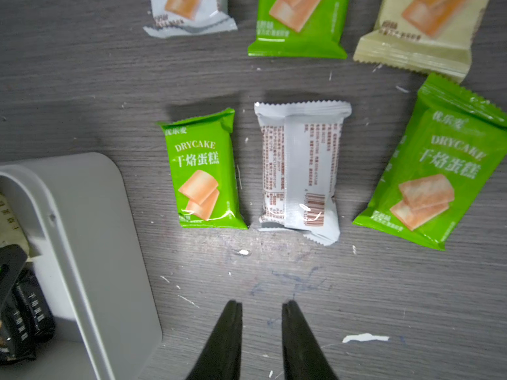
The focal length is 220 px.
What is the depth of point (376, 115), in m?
0.130
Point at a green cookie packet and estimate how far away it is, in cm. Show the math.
Position in the image: (302, 15)
Opposite edges: (257, 20), (344, 23)
Apparent size = √((344 - 257)² + (23 - 20)²) = 87 px
Real size ≈ 4.4 cm
Distance = focal length × real size / apparent size = 220 × 4.4 / 87 = 11.1 cm
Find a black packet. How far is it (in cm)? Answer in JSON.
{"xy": [27, 292], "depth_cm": 21.5}
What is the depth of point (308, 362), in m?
0.062
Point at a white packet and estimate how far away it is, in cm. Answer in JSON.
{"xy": [302, 127], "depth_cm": 12.5}
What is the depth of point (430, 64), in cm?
11.1
